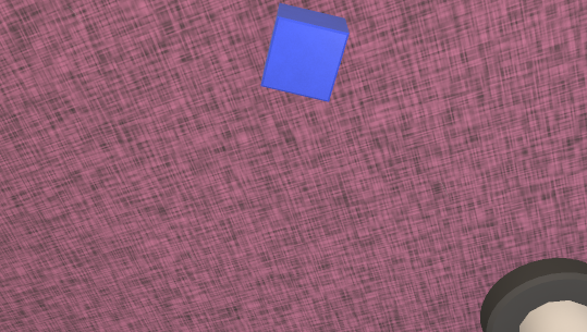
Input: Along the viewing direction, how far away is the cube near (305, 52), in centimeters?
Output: 33.2
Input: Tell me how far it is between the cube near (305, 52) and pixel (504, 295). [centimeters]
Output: 21.7
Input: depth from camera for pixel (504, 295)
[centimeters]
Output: 42.3
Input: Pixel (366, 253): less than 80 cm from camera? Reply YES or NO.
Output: YES
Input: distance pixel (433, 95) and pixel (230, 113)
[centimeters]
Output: 12.3
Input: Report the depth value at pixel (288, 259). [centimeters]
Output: 43.3
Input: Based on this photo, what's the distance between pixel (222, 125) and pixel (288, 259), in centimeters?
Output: 10.8
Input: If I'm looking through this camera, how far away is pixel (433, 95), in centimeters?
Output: 38.2
